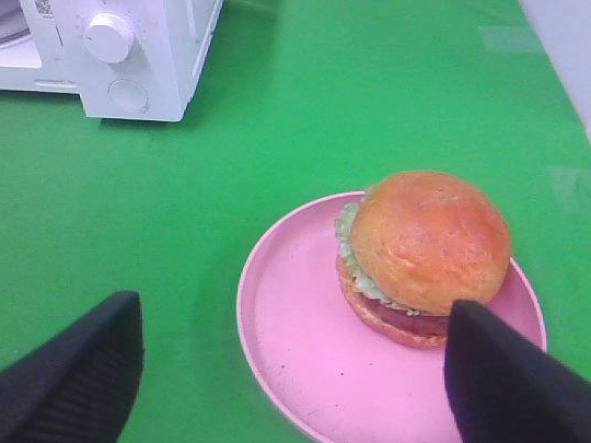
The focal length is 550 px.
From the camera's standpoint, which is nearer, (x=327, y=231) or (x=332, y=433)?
(x=332, y=433)

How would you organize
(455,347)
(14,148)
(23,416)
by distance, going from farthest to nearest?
(14,148), (455,347), (23,416)

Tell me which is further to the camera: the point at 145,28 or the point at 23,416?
the point at 145,28

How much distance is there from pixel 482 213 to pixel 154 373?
0.233m

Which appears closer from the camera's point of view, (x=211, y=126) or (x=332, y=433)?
(x=332, y=433)

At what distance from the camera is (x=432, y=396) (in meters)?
0.358

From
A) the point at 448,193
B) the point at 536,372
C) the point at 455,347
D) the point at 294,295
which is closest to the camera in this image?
the point at 536,372

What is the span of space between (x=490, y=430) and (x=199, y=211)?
0.379 m

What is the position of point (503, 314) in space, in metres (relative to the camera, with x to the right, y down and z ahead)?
(0.148, 0.066, 0.394)

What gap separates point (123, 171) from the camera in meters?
0.491

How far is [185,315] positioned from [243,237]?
8.0 centimetres

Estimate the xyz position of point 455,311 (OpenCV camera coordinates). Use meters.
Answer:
(0.035, 0.019, 0.120)

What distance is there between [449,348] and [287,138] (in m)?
0.416

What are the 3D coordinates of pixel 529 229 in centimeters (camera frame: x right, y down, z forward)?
(19.3, 0.6, 45.3)

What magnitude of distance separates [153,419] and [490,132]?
39.2 centimetres

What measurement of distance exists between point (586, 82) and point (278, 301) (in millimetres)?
396

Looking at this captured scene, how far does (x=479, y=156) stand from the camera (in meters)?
0.508

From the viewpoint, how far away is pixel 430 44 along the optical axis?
2.056ft

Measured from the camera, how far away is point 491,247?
12.42 inches

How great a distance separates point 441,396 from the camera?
0.358 meters

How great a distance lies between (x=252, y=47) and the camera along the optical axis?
0.619 meters

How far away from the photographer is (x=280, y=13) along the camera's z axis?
0.667 meters

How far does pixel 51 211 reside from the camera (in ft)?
1.507
